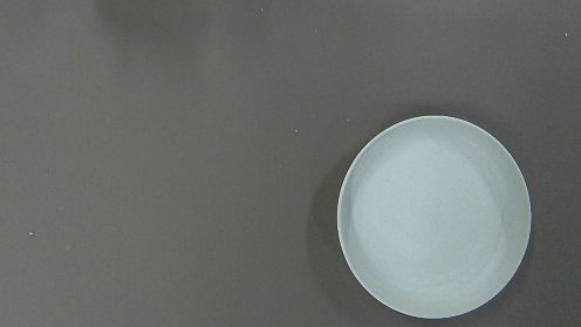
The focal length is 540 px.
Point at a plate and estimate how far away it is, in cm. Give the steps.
Location: (435, 216)
Opposite edges: (434, 116), (434, 319)
Apparent size = 319 - 116 = 203 px
Actual size ≈ 20.2 cm
Depth = focal length × actual size / apparent size = 540 × 20.2 / 203 = 53.7 cm
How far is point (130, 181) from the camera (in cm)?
53.4
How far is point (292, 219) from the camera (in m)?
0.547
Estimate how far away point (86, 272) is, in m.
0.526
